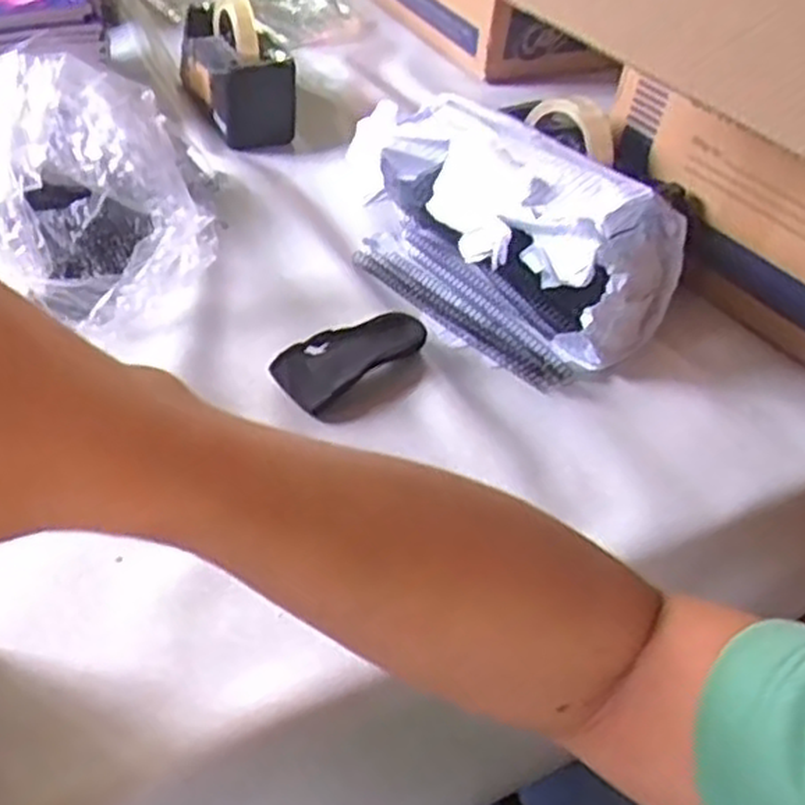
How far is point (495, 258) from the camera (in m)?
0.635
